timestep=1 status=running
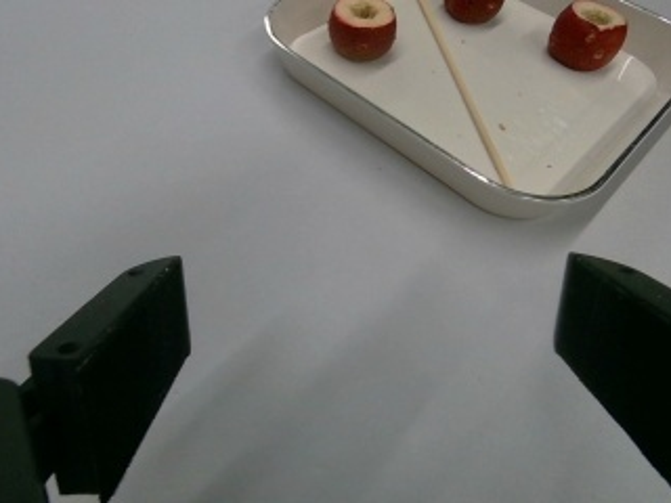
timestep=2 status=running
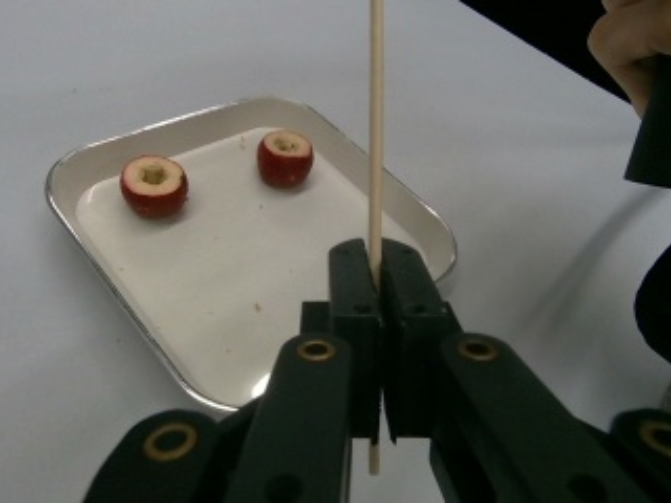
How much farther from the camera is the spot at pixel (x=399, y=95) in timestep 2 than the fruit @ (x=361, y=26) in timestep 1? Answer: 6.3 in
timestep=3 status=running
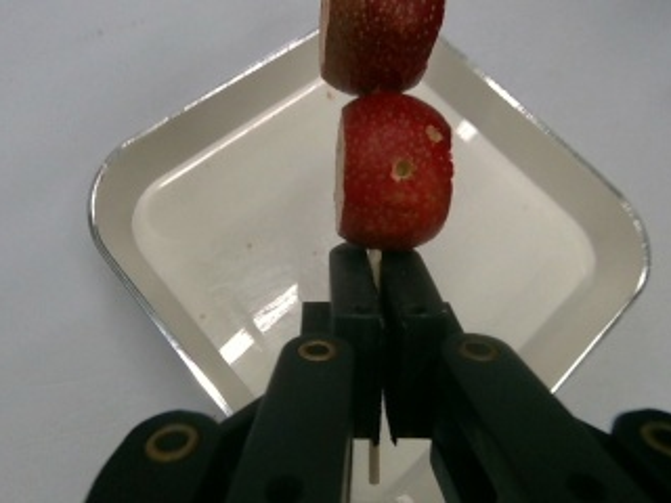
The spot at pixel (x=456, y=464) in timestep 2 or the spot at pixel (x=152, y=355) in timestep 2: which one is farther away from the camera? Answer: the spot at pixel (x=152, y=355) in timestep 2
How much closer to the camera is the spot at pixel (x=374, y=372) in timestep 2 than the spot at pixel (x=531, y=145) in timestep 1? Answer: 3.9 in
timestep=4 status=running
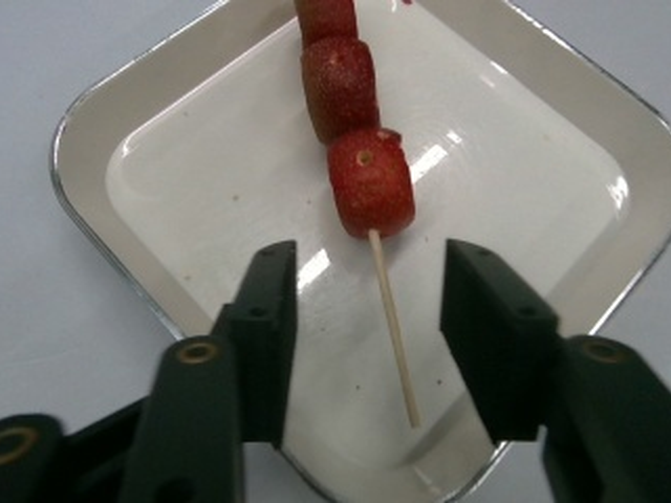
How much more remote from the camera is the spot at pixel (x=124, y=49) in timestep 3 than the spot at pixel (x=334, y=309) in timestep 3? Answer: 4.1 in
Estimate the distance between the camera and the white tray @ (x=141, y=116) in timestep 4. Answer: 5.7 in
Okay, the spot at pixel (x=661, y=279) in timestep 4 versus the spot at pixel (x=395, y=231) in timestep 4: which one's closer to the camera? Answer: the spot at pixel (x=395, y=231) in timestep 4
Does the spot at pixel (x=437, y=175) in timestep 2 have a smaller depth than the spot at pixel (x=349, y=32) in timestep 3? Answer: nope
